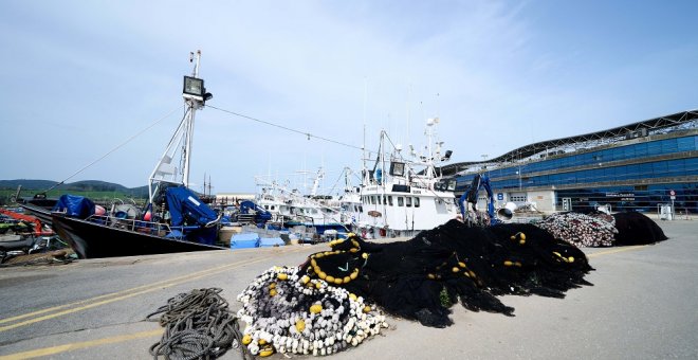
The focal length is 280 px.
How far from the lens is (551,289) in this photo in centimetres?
500

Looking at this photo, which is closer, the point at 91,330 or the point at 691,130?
the point at 91,330

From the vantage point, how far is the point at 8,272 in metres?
6.18

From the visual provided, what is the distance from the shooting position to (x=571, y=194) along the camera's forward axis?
3328 centimetres

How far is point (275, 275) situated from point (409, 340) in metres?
2.11

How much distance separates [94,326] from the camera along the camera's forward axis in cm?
358

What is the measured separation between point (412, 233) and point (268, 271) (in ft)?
41.9

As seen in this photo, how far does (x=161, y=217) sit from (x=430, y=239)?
45.3 ft

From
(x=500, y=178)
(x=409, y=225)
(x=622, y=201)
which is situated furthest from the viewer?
(x=500, y=178)

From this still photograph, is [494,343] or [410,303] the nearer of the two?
[494,343]

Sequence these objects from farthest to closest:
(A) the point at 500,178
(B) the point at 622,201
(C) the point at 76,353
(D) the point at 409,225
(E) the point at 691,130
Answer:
(A) the point at 500,178, (B) the point at 622,201, (E) the point at 691,130, (D) the point at 409,225, (C) the point at 76,353

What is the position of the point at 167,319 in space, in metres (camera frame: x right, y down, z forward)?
(-2.35, 1.80, 3.59)

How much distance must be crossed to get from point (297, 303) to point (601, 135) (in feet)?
137

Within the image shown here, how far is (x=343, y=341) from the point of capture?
314cm

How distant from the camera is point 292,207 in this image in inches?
1125

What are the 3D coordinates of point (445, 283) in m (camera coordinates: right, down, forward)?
(1.58, 1.68, 4.52)

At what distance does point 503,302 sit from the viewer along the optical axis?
4.53 m

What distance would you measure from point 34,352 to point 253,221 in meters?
19.3

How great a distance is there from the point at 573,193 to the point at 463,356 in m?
39.5

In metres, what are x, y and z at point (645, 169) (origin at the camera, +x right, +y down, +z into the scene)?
(28.52, -0.97, 26.59)

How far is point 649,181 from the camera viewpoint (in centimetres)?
2616

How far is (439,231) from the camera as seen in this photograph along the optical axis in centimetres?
637

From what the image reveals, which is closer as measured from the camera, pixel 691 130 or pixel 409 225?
pixel 409 225
